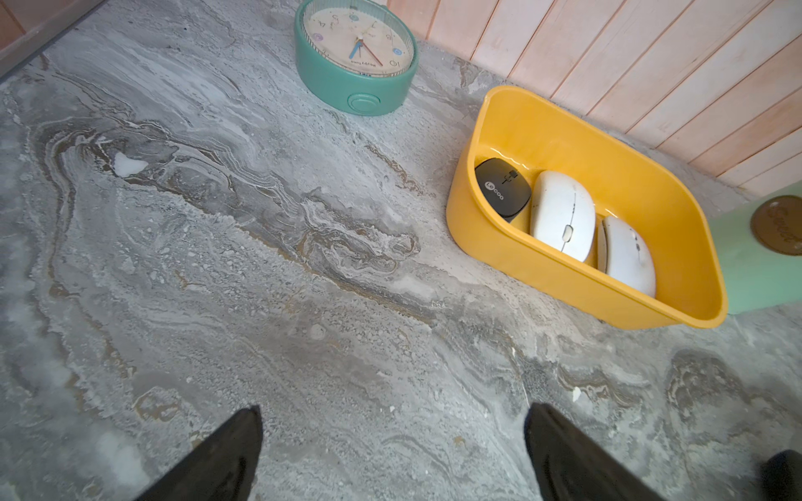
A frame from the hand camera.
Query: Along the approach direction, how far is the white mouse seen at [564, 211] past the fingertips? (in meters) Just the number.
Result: 0.180
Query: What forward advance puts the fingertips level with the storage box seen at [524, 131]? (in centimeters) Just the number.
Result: 24.7
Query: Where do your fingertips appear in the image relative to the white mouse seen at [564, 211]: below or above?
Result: below
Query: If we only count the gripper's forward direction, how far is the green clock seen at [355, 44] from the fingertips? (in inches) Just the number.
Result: 10.8
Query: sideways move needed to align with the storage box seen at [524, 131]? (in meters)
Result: 0.133 to the right
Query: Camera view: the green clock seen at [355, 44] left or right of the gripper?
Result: left
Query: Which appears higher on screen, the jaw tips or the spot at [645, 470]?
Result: the jaw tips
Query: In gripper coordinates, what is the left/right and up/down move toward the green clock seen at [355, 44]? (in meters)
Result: 0.038 to the left, then 0.138 up
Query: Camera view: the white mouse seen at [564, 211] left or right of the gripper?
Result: right
